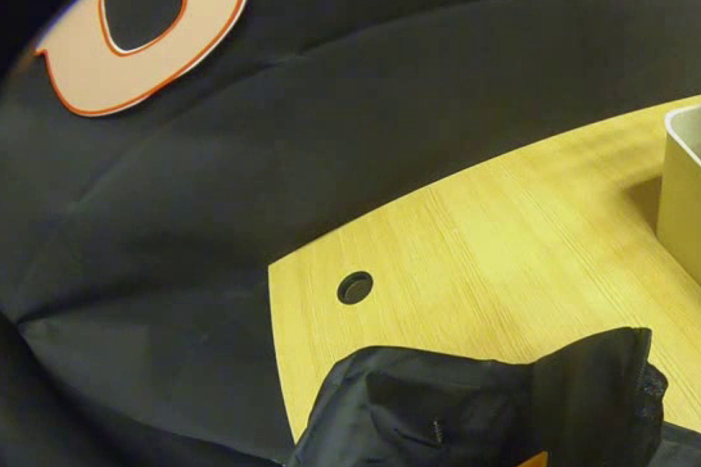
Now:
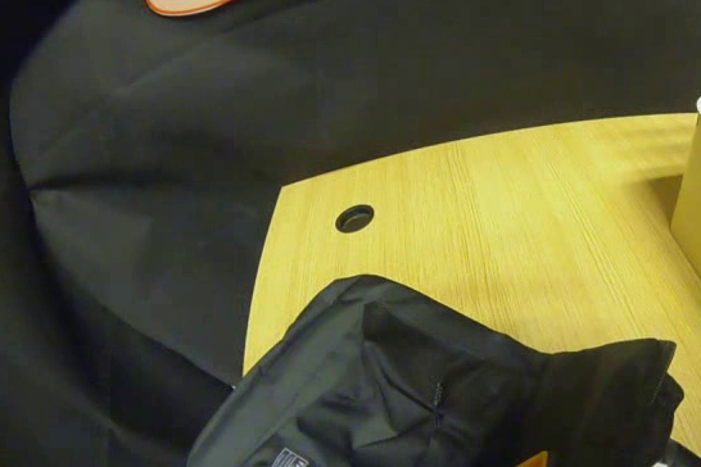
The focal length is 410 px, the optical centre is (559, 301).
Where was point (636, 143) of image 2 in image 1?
[600, 150]
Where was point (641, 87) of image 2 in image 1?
[597, 97]
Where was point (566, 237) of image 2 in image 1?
[562, 265]
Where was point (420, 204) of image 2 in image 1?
[414, 260]
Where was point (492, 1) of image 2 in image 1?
[435, 47]
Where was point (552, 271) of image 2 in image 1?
[559, 300]
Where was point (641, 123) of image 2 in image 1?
[601, 129]
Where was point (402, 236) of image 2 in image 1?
[407, 295]
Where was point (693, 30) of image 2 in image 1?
[632, 37]
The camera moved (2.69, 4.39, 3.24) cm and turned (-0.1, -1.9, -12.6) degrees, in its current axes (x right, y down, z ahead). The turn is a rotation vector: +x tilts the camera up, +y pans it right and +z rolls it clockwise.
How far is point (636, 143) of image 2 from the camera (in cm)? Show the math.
Same point in image 1: (600, 150)
Lens distortion: too large to triangulate
Depth by eye: about 67.3 cm
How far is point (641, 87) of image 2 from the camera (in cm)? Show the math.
Same point in image 1: (597, 97)
Lens distortion: too large to triangulate
Depth by eye: about 62.7 cm
